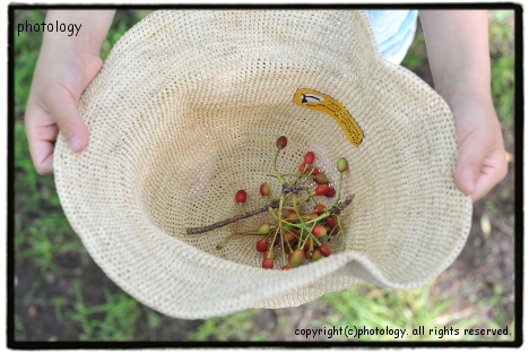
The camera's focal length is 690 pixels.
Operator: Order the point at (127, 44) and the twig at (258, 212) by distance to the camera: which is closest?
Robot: the point at (127, 44)
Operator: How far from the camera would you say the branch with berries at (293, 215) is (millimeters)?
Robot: 552 mm from the camera.
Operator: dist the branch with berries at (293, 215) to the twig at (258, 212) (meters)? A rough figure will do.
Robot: Best guess: 0.03 m.
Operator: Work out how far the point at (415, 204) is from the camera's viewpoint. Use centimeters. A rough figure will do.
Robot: I'd say 48 cm.
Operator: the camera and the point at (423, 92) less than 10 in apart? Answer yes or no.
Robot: No.
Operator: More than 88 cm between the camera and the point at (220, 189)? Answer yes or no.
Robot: No.
